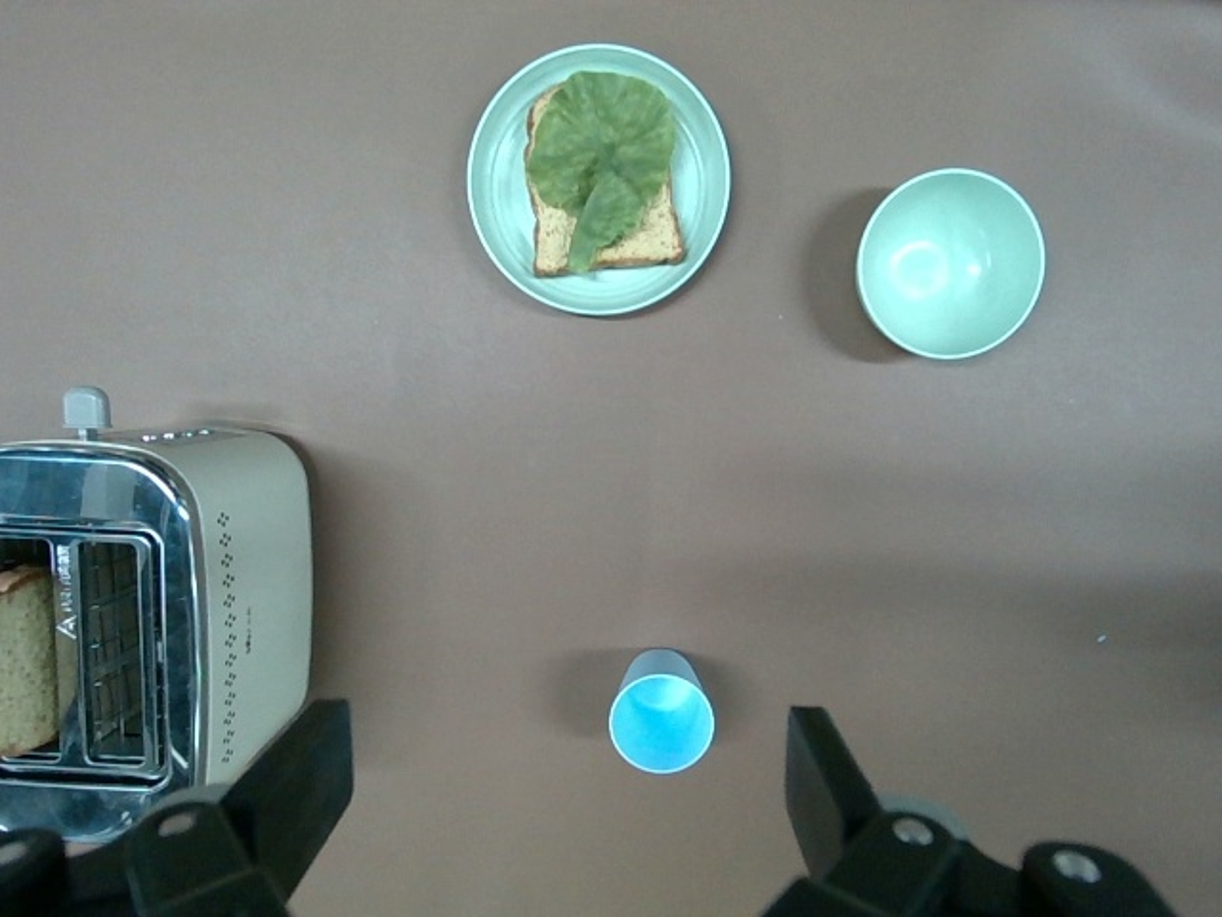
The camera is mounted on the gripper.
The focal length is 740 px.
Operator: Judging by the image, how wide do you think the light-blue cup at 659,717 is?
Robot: 78 mm.
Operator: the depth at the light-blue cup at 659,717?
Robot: 599 mm.
